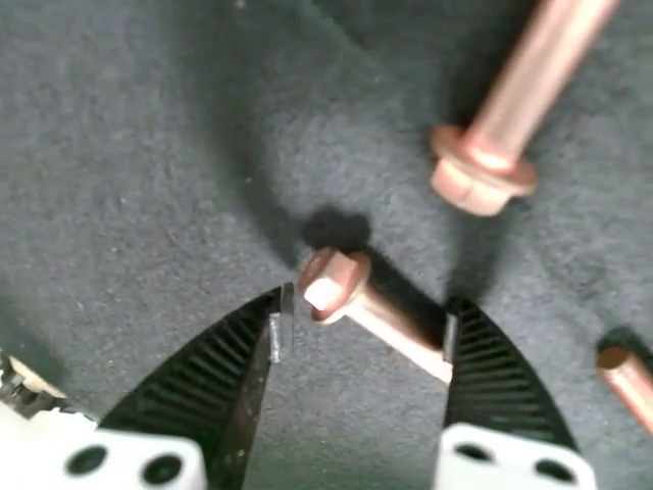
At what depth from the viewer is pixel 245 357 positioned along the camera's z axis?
0.335 feet

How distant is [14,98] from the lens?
0.390 feet

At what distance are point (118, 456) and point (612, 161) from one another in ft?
0.337

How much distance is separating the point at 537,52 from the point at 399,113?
0.027m

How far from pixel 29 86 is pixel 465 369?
124 millimetres

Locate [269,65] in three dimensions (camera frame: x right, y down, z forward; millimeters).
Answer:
(-12, -39, 99)

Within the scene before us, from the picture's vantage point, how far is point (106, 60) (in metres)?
0.107

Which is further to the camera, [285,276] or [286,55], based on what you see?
[285,276]

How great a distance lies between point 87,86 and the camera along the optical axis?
11.2 cm

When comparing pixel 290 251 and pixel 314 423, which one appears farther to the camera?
pixel 314 423

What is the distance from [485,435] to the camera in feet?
0.259

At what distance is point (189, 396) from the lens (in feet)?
0.294

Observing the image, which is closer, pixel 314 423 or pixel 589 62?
pixel 589 62

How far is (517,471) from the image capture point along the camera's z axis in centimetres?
7.3

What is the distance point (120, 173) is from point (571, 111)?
109mm

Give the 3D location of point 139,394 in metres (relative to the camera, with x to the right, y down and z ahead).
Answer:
(-0.036, 0.028, 0.088)

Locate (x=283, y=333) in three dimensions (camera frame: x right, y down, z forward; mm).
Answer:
(-12, 22, 123)

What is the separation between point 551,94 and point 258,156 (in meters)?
0.064

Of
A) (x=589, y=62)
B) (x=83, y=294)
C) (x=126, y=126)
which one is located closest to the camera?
(x=589, y=62)

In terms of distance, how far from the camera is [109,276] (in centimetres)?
15.1

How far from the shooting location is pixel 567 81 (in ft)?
0.278

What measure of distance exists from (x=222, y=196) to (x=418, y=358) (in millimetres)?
70

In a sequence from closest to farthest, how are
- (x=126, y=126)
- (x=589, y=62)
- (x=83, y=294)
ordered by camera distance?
(x=589, y=62)
(x=126, y=126)
(x=83, y=294)
